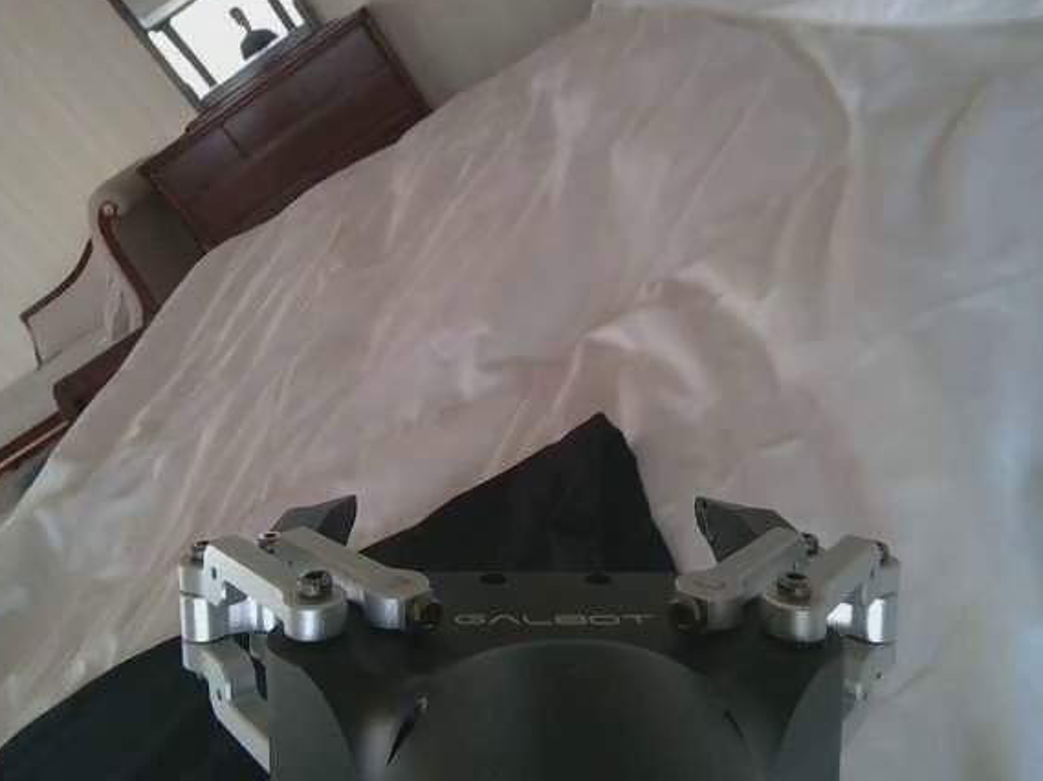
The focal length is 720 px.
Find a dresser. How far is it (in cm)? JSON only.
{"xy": [338, 98], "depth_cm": 291.2}
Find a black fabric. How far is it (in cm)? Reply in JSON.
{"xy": [569, 510], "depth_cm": 36.4}
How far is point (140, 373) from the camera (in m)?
1.131
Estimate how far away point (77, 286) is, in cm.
345.4
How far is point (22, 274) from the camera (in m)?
3.518
